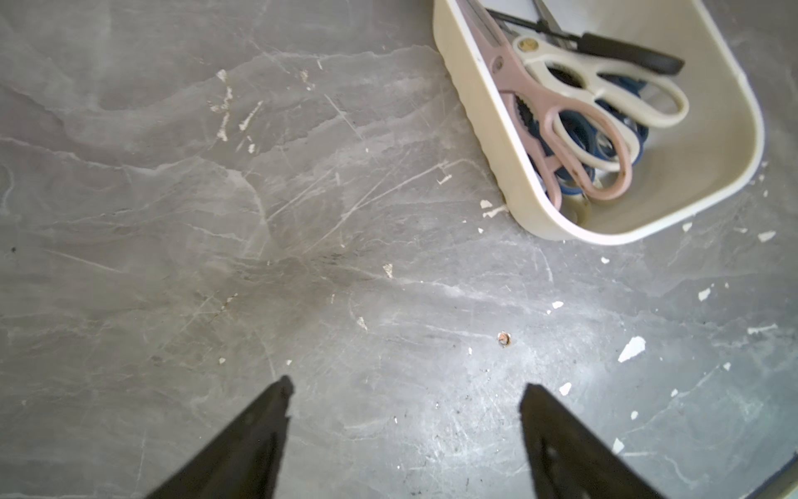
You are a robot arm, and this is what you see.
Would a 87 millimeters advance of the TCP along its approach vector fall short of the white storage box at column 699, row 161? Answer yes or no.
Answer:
yes
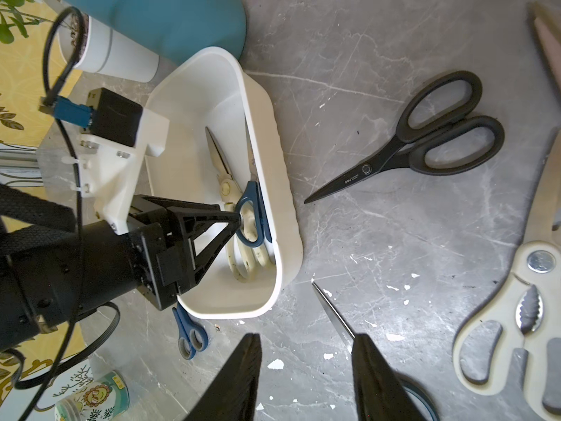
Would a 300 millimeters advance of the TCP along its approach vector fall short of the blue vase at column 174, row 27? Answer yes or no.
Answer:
no
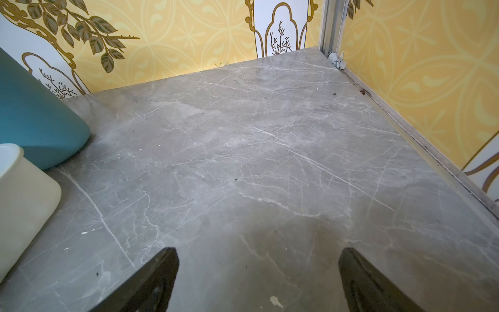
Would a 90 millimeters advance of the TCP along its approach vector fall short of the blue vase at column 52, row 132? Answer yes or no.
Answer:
yes
